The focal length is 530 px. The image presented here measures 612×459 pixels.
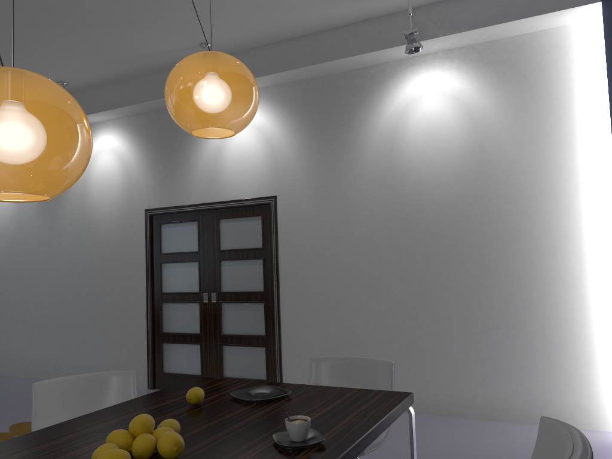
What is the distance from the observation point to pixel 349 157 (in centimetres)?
507

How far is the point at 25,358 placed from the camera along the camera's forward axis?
698 centimetres

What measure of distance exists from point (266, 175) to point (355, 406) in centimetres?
367

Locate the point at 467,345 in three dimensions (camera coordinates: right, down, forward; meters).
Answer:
(1.37, 0.98, 4.51)

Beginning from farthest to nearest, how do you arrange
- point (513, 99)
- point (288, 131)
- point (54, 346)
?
point (54, 346), point (288, 131), point (513, 99)

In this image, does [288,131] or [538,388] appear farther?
[288,131]

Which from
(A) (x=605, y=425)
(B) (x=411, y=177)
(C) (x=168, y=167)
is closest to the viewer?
(A) (x=605, y=425)

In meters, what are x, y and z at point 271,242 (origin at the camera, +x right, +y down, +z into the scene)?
(-0.36, 0.14, 5.43)

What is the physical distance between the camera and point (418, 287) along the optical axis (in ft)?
15.5

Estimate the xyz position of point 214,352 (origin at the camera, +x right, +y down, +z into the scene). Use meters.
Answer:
(-0.98, 1.32, 5.68)

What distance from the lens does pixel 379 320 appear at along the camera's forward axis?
486 cm

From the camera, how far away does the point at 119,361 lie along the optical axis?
626cm

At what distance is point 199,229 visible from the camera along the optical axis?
584cm

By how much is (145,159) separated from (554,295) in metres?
4.55

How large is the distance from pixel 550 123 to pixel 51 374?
6376 mm

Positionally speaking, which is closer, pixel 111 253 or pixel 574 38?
pixel 574 38

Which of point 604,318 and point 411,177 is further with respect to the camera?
point 411,177

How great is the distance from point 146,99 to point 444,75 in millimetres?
3211

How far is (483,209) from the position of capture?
450cm

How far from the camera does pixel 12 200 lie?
4.41 ft

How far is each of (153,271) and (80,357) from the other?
157cm

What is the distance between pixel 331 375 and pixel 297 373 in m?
2.24

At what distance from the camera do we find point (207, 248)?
578cm
